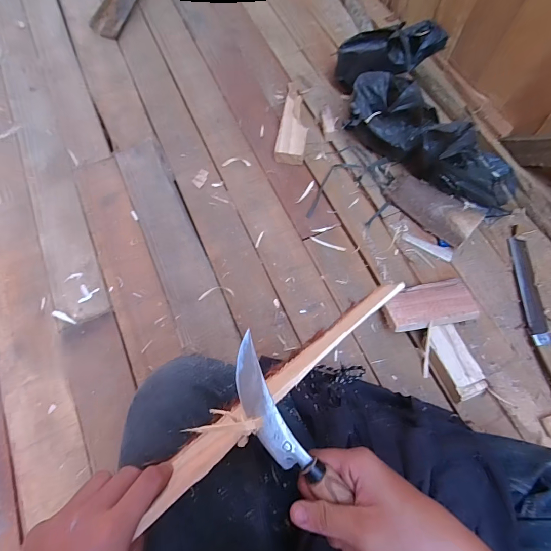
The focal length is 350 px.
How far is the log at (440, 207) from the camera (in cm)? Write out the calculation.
Opposite edges: (390, 184), (472, 232)
Real span: about 18.5 cm
Span in the image = sqrt((472 - 390)^2 + (232 - 184)^2) = 95 px
Depth = focal length * real span / span in the image = 350 * 18.5 / 95 = 68.2 cm
